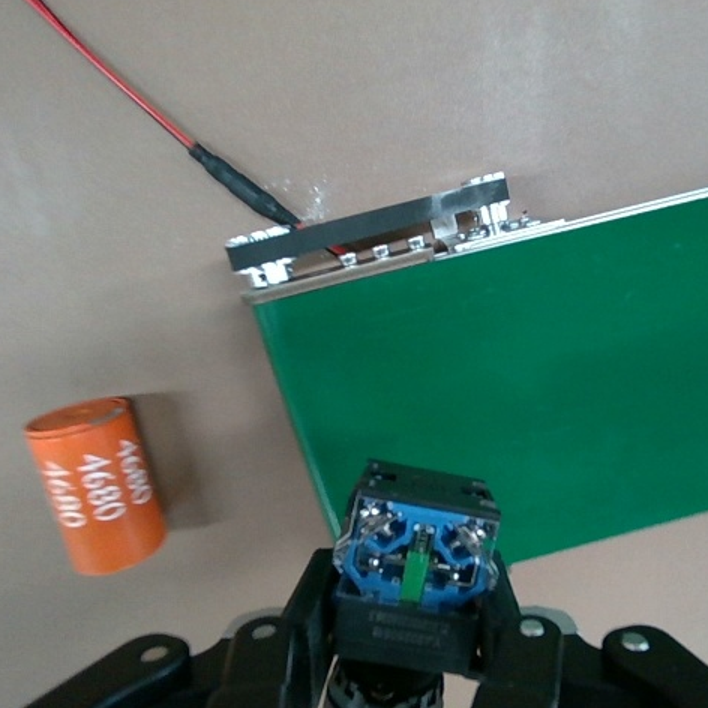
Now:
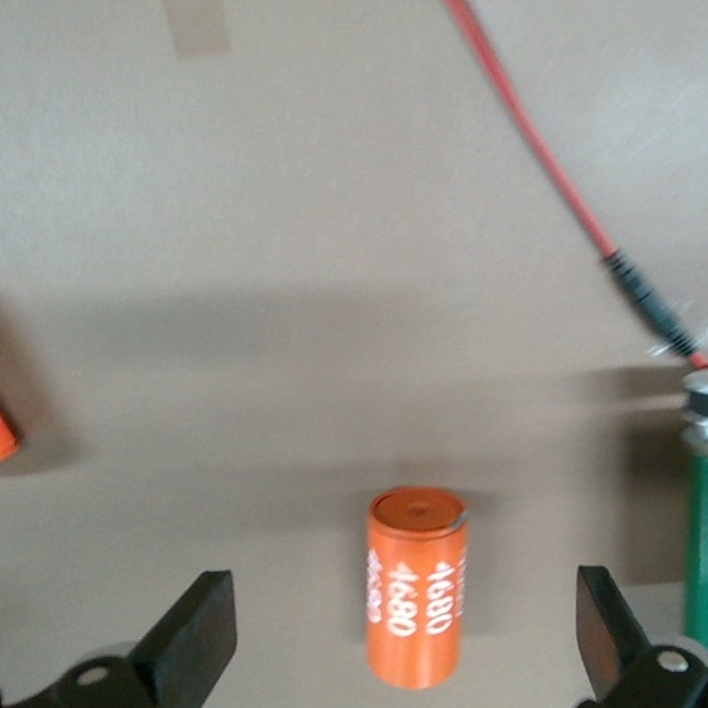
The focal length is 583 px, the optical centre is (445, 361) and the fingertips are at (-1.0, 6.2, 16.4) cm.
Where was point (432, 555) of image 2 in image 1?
[76, 449]
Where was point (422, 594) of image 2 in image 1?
[79, 486]
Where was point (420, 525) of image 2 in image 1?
[63, 425]
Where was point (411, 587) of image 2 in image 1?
[67, 482]
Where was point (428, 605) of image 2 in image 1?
[88, 495]
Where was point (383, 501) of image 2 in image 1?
[47, 415]
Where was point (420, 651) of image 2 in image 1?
[98, 538]
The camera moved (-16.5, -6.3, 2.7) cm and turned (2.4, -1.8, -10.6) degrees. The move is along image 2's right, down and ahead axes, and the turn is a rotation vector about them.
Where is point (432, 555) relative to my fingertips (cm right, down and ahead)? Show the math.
In image 1: (76, 449)
Lens distortion: small
Corrected for the turn = (76, 449) rotated by (-2.4, 1.8, 10.6) degrees = (88, 405)
Parallax in x = 88 − 432 = -344 px
Pixels from centre = 88 − 445 = -357 px
Depth = (focal length × move right − pixels from centre × move ahead) ÷ parallax = (583 × (-16.5) − (-357) × 2.7) ÷ (-344) = (-9619.5 − (-963.9)) ÷ (-344) = -8655.6 ÷ (-344) = 25.2 cm
Right of the camera = (x − centre x) × depth ÷ focal length = (432 − 445) × 25.2 ÷ 583 = -0.6 cm
Down from the camera = (y − centre y) × depth ÷ focal length = (555 − 361) × 25.2 ÷ 583 = 8.4 cm
From the fingertips = (right, down, depth) − fingertips = (-0.6, 8.4, 25.2) − (-1.0, 6.2, 16.4) = (0.4, 2.2, 8.8) cm
Would closing now pinch that exact spot? no
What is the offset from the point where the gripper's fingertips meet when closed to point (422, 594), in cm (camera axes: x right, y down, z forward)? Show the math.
In image 1: (79, 486)
Lens distortion: small
Corrected for the turn = (79, 486) rotated by (-2.4, 1.8, 10.6) degrees = (83, 442)
Parallax in x = 83 − 422 = -339 px
Pixels from centre = 83 − 445 = -362 px
Depth = (focal length × move right − pixels from centre × move ahead) ÷ parallax = (583 × (-16.5) − (-362) × 2.7) ÷ (-339) = (-9619.5 − (-977.4)) ÷ (-339) = -8642.1 ÷ (-339) = 25.5 cm
Right of the camera = (x − centre x) × depth ÷ focal length = (422 − 445) × 25.5 ÷ 583 = -1.0 cm
Down from the camera = (y − centre y) × depth ÷ focal length = (594 − 361) × 25.5 ÷ 583 = 10.2 cm
From the fingertips = (right, down, depth) − fingertips = (-1.0, 10.2, 25.5) − (-1.0, 6.2, 16.4) = (0.0, 4.0, 9.1) cm
Would closing now pinch that exact spot? no
